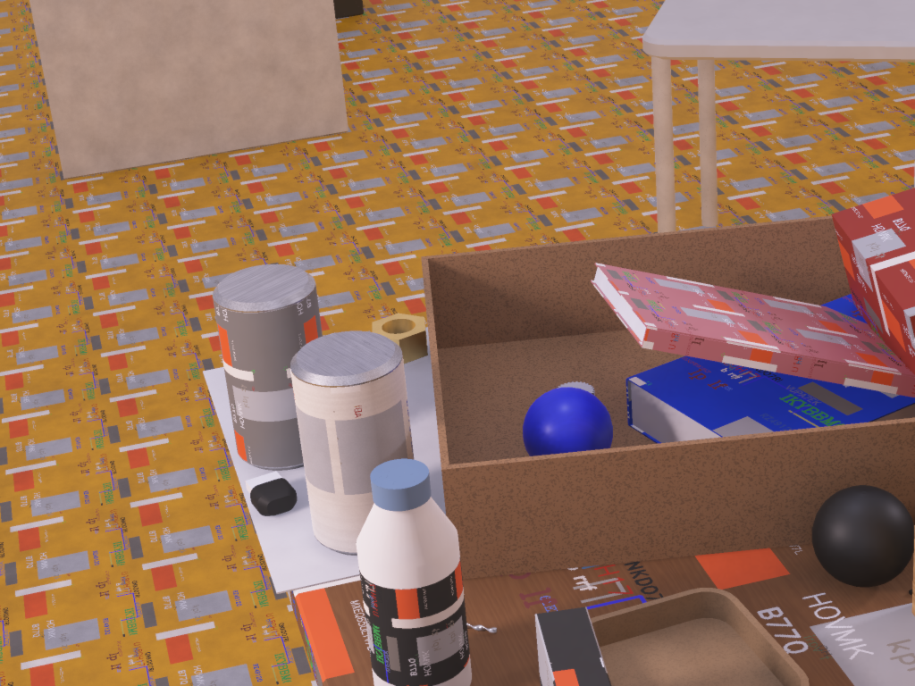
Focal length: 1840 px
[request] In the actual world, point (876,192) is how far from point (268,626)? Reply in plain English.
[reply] Roughly 154.9 centimeters in a straight line.
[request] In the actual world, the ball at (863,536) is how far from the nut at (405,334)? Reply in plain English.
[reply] Roughly 42.6 centimeters in a straight line.
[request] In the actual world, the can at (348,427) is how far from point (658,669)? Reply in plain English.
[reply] Roughly 22.6 centimeters in a straight line.
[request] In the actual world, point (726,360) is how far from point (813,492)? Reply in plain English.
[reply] Roughly 9.4 centimeters in a straight line.
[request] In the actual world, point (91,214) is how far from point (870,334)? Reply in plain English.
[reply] Roughly 249.2 centimeters in a straight line.
